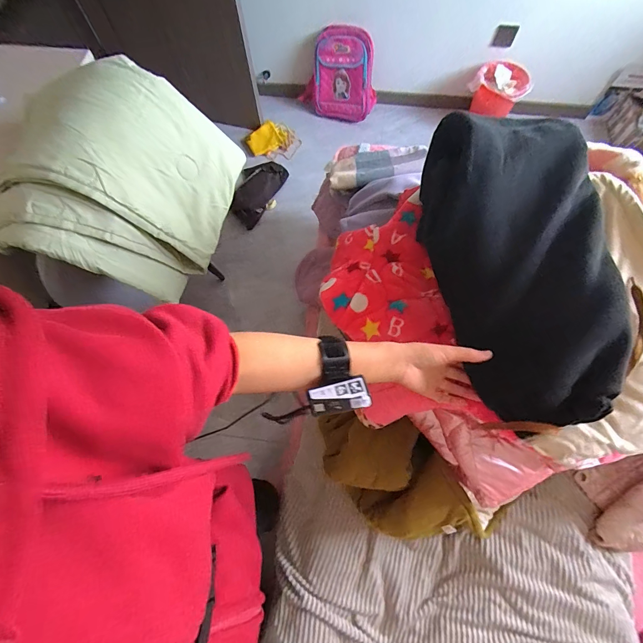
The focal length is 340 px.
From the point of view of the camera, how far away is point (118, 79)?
0.573m

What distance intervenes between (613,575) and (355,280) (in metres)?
0.803

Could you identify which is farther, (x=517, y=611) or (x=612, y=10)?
(x=612, y=10)

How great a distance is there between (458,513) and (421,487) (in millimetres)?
70

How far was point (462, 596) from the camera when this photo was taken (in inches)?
27.60

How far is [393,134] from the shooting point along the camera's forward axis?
1744mm

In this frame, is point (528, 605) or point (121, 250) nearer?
point (121, 250)

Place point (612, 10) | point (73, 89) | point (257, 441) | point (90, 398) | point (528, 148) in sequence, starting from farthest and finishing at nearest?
point (612, 10) → point (257, 441) → point (73, 89) → point (528, 148) → point (90, 398)

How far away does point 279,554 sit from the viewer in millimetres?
755

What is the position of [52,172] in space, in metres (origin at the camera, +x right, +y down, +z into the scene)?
(-0.416, -0.231, 0.514)

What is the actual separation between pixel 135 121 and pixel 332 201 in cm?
60.1

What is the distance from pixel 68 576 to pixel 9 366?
11.7cm

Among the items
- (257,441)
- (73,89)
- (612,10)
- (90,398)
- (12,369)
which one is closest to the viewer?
(12,369)

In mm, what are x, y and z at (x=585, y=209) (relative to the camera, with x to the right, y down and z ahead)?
(352, -150, 449)

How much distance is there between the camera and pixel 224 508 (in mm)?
432

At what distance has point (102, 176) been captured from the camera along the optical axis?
0.539 meters

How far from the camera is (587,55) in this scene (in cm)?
156.4

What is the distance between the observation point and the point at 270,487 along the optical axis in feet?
3.718

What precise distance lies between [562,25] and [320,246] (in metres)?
1.600

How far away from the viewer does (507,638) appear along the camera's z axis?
0.660m

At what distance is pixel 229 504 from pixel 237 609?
0.367ft

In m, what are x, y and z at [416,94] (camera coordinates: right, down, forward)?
(0.489, -1.177, 1.724)
